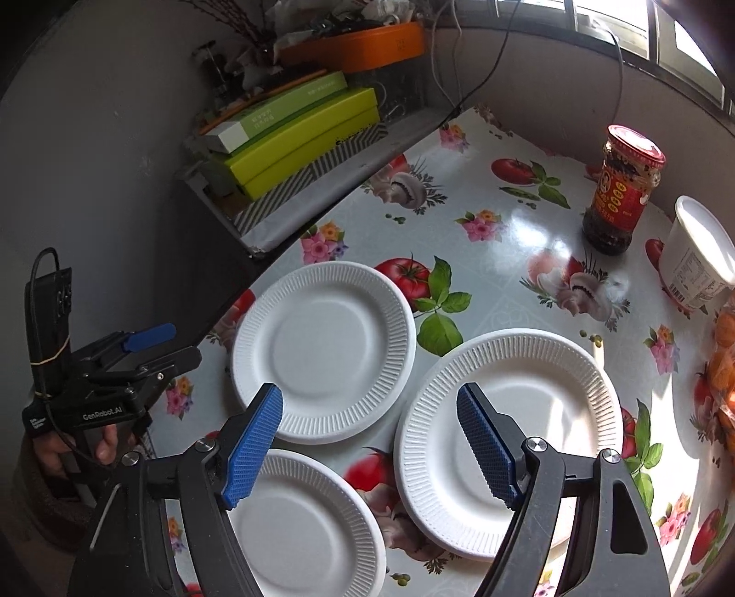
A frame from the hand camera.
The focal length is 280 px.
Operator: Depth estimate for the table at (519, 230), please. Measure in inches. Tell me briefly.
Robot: 10.6 in.
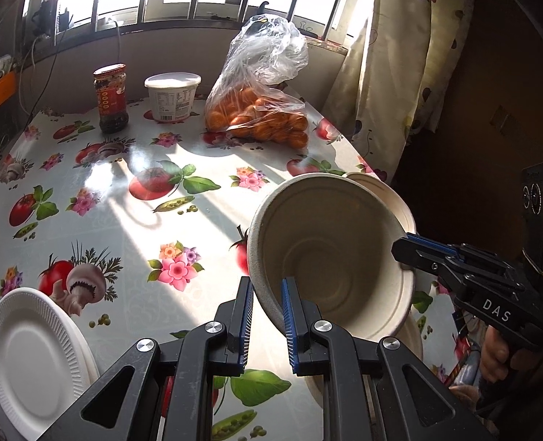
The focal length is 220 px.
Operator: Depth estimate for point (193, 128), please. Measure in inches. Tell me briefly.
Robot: 15.6 in.
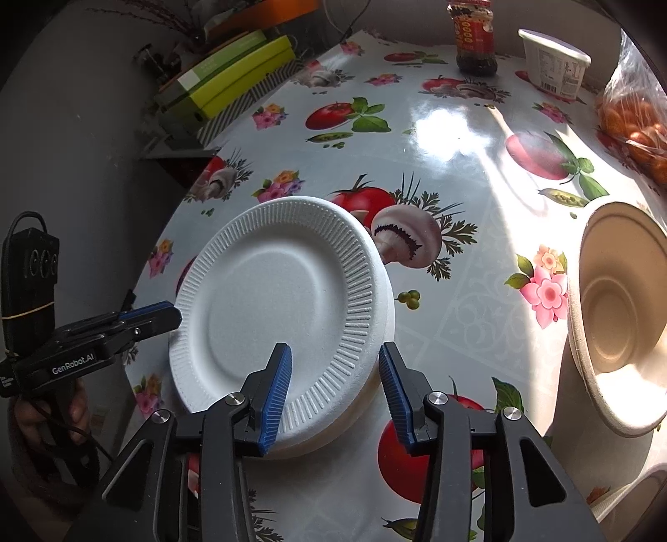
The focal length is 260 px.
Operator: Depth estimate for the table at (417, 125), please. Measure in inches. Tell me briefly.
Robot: 8.5 in.
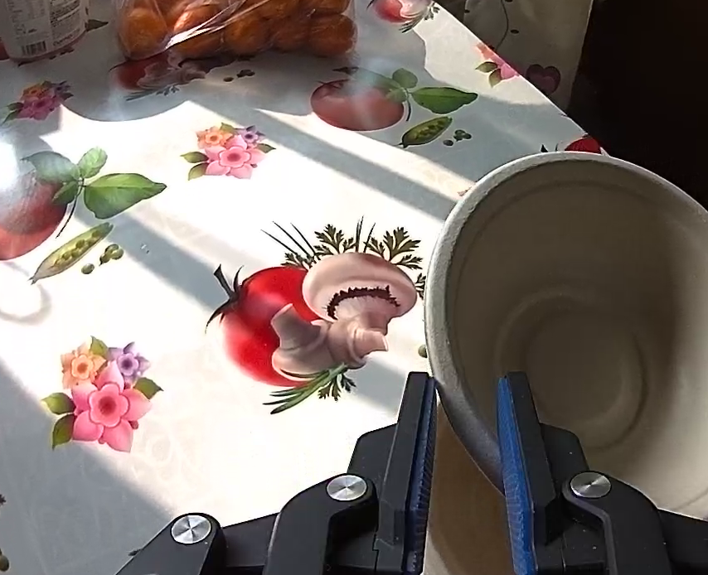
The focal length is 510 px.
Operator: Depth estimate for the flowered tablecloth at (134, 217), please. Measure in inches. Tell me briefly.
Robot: 10.6 in.
